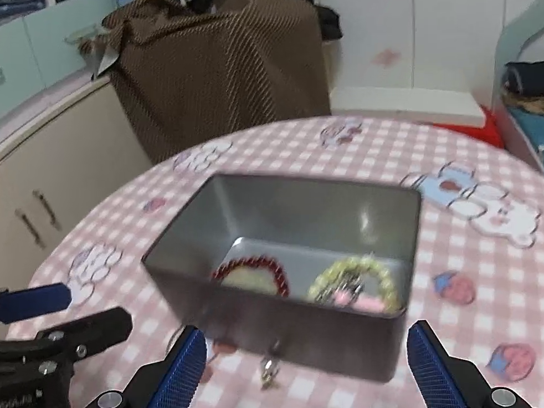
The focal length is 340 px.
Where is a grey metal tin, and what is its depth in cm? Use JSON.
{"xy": [309, 210], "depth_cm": 23.4}
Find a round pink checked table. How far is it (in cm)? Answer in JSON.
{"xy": [503, 321], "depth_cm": 19.3}
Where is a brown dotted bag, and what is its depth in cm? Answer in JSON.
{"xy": [221, 61], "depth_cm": 73.1}
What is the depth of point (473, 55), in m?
1.20
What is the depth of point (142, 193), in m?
0.37
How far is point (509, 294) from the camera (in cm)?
20.7
